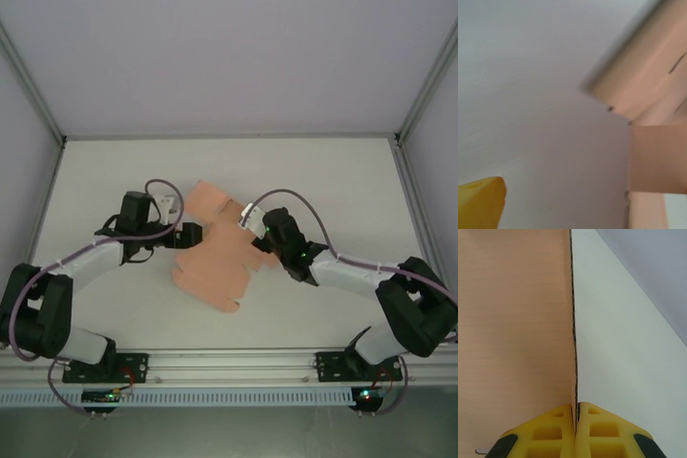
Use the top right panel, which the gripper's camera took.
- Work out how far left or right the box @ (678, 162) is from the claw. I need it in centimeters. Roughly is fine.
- 4 cm to the right
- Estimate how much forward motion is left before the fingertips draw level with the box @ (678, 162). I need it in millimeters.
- 10 mm
